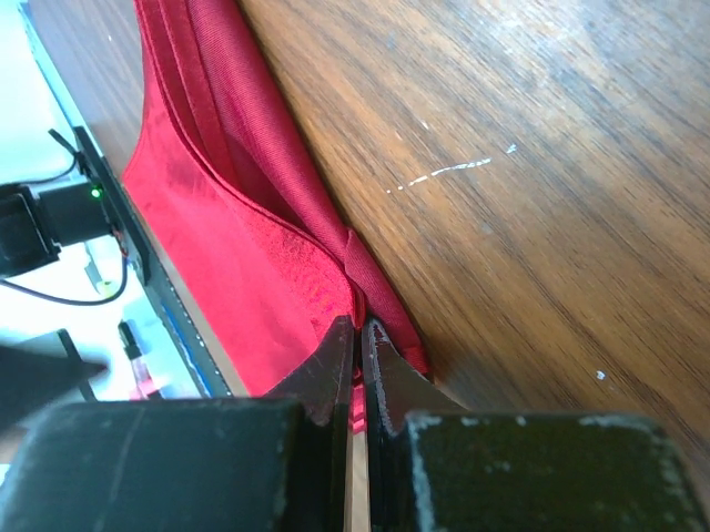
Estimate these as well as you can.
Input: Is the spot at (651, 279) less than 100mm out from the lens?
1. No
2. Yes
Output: 2
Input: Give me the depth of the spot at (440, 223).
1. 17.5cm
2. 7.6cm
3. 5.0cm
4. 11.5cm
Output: 4
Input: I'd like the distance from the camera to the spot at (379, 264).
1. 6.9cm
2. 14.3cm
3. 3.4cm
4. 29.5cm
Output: 2
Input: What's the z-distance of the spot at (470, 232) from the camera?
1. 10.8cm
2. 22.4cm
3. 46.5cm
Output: 1
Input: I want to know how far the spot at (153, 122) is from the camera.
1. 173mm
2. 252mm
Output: 2
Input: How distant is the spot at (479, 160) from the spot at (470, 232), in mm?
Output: 18mm
